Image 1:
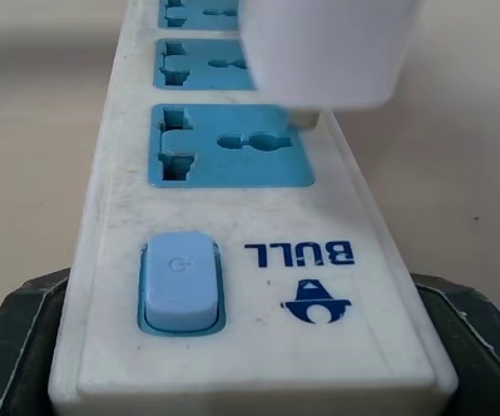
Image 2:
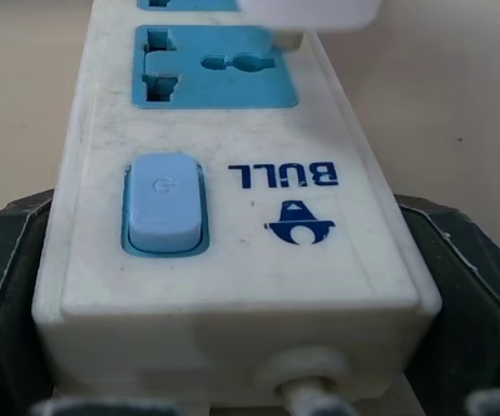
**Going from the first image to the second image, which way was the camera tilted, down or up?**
Down

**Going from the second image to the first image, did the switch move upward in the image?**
No

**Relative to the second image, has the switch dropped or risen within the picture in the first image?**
Dropped

